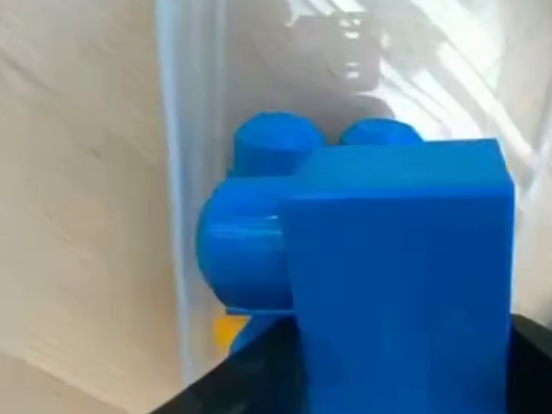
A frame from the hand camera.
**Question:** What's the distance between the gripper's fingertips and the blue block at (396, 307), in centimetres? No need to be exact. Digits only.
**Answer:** 2

